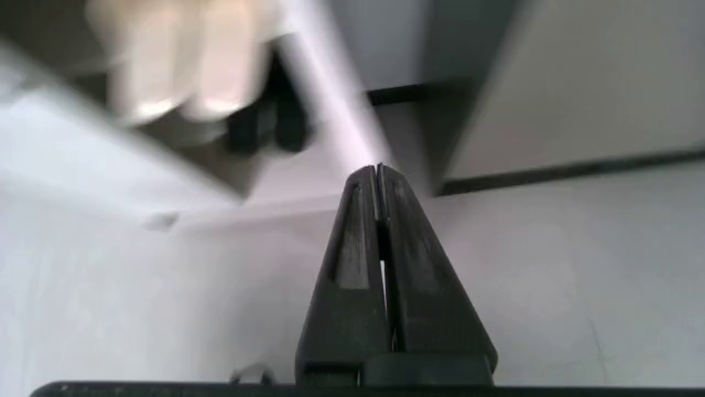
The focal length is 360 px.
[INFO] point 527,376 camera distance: 83.0cm
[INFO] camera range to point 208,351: 91.9cm
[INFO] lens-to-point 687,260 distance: 84.4cm
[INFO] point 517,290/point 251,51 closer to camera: point 251,51
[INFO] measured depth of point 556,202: 89.9cm
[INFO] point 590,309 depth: 84.2cm
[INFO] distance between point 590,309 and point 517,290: 17.2cm
